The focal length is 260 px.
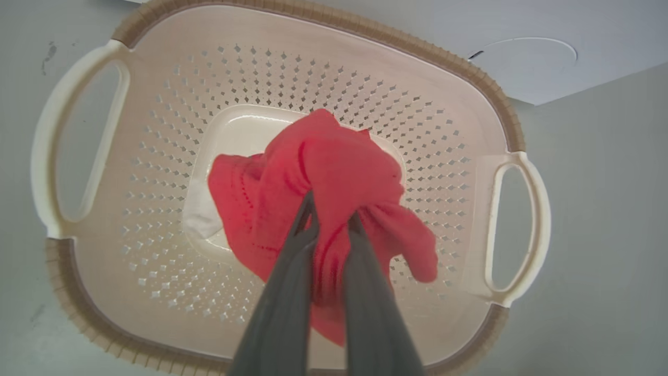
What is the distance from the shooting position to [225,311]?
0.656 ft

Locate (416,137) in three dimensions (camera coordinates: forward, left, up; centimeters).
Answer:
(29.3, -9.5, 5.0)

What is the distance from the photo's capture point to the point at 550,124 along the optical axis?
395mm

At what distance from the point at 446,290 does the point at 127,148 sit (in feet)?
0.947

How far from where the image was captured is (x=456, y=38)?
0.840 feet

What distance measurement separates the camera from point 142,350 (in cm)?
14.7

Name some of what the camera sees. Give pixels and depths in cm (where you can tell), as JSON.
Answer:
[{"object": "red garment", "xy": [323, 161]}, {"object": "basket", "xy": [366, 28], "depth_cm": 19.0}]

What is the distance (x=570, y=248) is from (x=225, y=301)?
488 millimetres

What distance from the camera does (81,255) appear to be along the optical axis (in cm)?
15.4

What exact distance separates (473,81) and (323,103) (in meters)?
0.148

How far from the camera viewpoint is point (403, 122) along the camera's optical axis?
11.14 inches

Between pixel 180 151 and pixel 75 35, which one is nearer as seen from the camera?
pixel 180 151

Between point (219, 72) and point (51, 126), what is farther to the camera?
point (219, 72)

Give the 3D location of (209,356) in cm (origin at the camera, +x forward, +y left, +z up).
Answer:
(15.7, 7.6, -10.9)

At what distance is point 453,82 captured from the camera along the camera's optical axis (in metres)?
0.214

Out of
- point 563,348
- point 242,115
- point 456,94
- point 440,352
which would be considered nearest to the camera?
point 440,352

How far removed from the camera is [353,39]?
0.657 ft

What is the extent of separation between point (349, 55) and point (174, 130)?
170 millimetres
